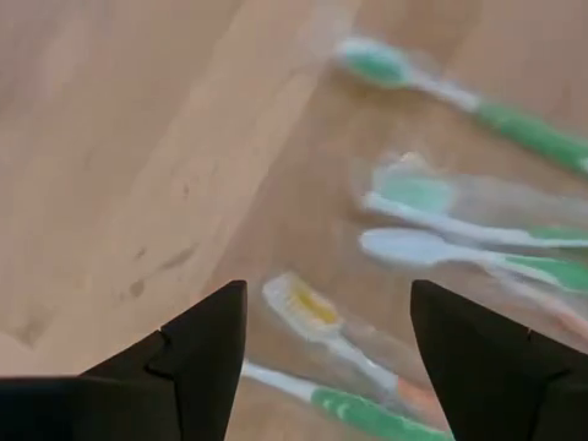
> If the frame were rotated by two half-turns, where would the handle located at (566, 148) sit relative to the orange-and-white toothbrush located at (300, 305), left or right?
right
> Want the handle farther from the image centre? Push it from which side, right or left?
left
